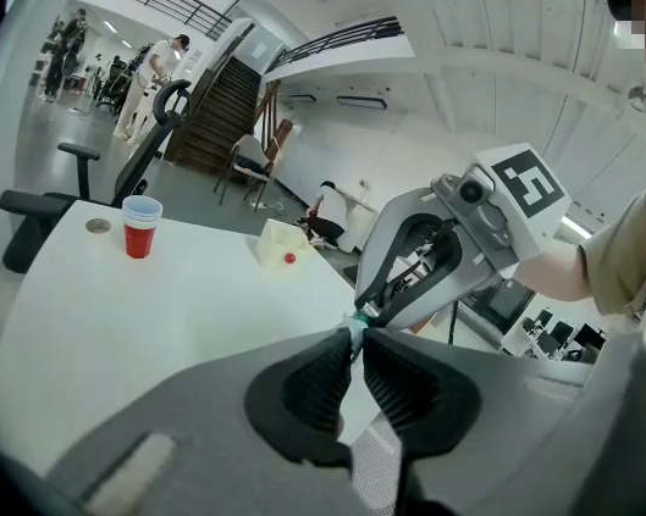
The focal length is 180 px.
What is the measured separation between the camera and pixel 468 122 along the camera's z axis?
5.406 feet

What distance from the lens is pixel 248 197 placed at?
8.106 ft

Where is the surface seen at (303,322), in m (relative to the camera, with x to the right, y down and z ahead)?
(-0.045, 0.143, 0.405)

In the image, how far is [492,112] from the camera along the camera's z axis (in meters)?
1.203

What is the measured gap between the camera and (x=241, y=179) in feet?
9.750

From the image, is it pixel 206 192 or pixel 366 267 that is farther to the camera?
pixel 206 192

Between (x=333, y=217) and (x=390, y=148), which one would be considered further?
(x=390, y=148)

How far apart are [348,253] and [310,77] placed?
3.353m

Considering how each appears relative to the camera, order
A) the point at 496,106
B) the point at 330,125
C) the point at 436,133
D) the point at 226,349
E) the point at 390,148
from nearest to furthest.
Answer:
the point at 226,349 → the point at 496,106 → the point at 436,133 → the point at 390,148 → the point at 330,125

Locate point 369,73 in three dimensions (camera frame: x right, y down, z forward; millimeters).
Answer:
(616, -2851, 1972)

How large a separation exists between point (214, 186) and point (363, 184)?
2244 mm

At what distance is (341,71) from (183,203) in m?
2.772

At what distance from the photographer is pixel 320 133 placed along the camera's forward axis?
3676 mm

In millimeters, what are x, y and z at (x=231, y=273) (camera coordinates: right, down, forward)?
(-212, 39, 416)

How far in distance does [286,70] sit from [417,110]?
293.4cm

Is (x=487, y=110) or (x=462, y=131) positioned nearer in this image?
(x=487, y=110)

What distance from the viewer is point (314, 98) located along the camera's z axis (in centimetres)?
331.6

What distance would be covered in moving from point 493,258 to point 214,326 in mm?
378

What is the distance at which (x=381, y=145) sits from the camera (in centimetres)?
267.8

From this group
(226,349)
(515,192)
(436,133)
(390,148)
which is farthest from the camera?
(390,148)

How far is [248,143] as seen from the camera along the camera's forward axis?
1.882 m

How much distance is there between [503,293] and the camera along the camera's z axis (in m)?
2.850

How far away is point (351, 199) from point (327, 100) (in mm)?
2983
